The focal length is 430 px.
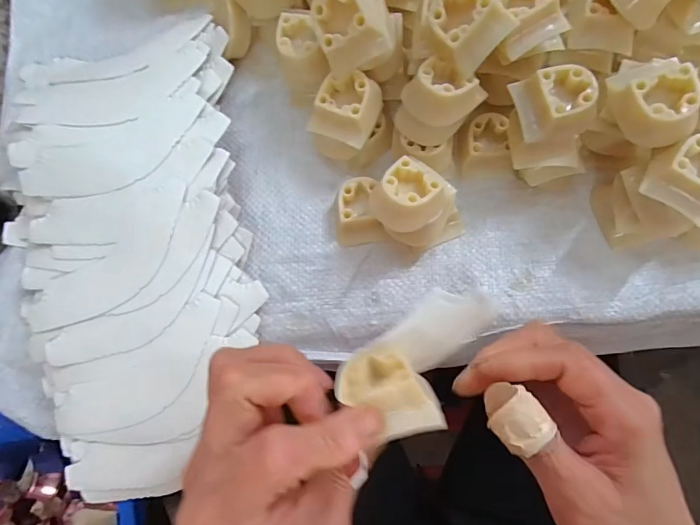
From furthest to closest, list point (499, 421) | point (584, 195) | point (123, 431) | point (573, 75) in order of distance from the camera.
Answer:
point (584, 195), point (123, 431), point (573, 75), point (499, 421)

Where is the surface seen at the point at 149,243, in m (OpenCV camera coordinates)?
(-0.121, -0.011, 0.264)

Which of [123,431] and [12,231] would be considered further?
[12,231]

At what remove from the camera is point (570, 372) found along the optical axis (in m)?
0.17

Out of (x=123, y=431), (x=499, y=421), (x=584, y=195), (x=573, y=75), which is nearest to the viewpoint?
(x=499, y=421)

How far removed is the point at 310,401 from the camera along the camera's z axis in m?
0.16

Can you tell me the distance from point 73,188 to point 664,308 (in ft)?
1.23

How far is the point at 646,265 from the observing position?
0.858 feet

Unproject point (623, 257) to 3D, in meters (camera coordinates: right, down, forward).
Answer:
(0.178, -0.003, 0.266)

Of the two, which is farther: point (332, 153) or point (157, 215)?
point (332, 153)

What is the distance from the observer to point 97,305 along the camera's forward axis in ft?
0.85

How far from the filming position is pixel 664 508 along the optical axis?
0.16 metres

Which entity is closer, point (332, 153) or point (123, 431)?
point (123, 431)

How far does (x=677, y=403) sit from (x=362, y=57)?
3.418 feet

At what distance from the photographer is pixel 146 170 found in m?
0.27

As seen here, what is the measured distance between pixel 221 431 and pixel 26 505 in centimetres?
38.8

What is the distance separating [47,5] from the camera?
0.35m

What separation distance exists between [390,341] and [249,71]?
242 mm

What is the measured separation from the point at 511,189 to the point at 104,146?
262 mm

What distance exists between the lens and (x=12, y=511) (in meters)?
0.39

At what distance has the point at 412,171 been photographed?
244 millimetres

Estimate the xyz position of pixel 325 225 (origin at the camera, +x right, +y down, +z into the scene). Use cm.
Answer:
(-1.6, -2.4, 28.4)

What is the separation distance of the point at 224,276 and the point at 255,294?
0.073 ft
